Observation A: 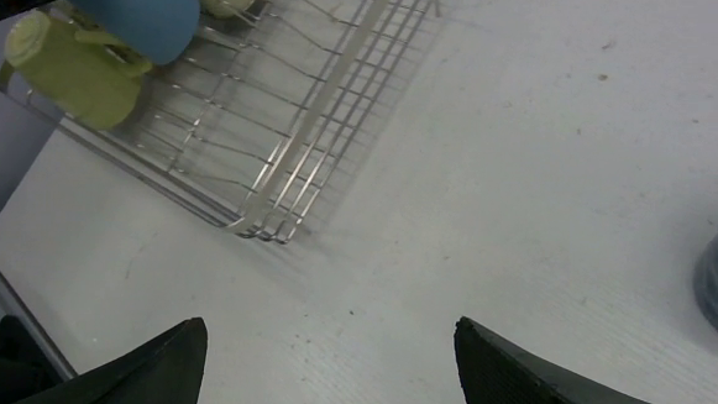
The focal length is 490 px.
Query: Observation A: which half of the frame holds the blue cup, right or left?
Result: left
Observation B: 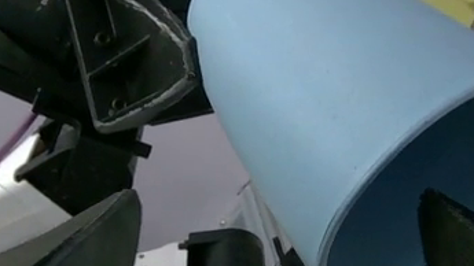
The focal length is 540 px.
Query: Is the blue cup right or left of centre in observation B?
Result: right
